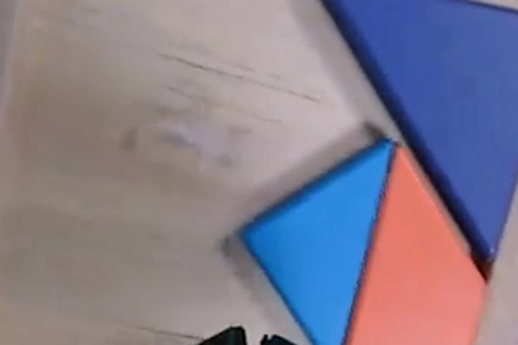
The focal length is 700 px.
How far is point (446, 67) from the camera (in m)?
0.131
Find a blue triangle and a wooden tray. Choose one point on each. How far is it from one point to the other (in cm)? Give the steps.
Blue triangle: at (311, 240), depth ≈ 13.5 cm
Wooden tray: at (139, 11), depth ≈ 13.4 cm
Gap across the image ≈ 5.5 cm
Depth gap = 13.5 - 13.4 = 0.1 cm
Distance = √(gap across the image² + depth gap²) = √(5.5² + 0.1²) = 5.5 cm
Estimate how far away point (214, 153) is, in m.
0.138
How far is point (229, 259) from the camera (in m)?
0.141
